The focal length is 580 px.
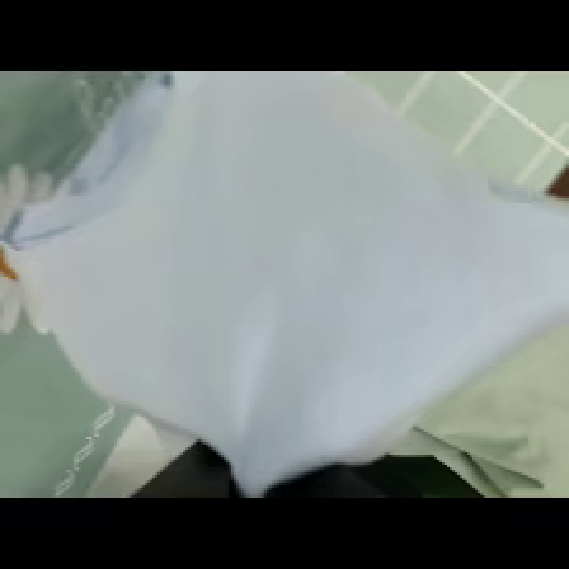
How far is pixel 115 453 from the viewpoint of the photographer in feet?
1.634

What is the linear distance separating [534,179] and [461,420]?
0.207 metres

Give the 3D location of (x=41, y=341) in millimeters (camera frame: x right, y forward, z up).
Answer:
(-164, 464, -20)

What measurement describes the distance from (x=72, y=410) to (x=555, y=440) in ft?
1.365

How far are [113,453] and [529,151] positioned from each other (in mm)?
415

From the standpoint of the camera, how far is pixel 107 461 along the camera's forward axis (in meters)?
0.499

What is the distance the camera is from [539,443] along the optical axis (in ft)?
1.674

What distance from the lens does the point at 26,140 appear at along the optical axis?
0.418 meters

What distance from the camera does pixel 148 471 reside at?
50.6cm

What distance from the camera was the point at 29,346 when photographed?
46.4cm

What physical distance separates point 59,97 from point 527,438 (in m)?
0.469

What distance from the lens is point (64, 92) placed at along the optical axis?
414 millimetres

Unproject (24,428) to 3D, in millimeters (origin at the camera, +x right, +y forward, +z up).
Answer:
(-184, 483, -93)

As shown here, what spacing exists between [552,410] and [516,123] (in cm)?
24.6

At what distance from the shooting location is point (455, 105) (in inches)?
17.33

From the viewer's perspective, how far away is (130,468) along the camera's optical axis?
0.503 meters

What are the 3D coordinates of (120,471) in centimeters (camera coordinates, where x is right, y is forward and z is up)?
(-10.9, 50.3, -13.4)

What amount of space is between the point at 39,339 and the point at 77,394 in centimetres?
5.6
